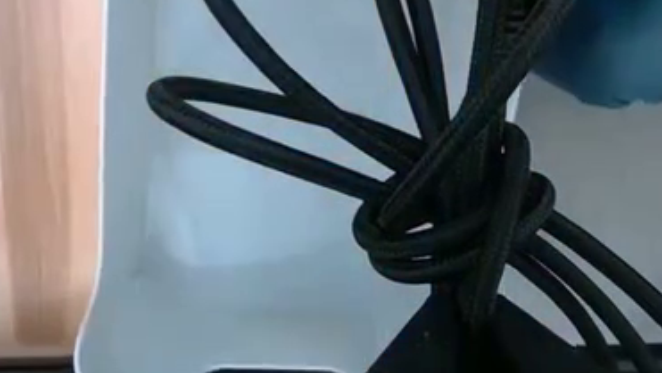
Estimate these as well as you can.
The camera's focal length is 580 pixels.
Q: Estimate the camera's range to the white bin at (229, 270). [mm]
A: 279 millimeters
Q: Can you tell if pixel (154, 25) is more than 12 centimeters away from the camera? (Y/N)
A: Y
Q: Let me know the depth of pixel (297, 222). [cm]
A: 27.9 centimeters
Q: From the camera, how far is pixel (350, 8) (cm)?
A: 26.5 centimeters
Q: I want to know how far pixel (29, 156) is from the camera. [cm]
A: 26.4 centimeters
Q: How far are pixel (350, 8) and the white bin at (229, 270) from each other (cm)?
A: 13.3 centimeters
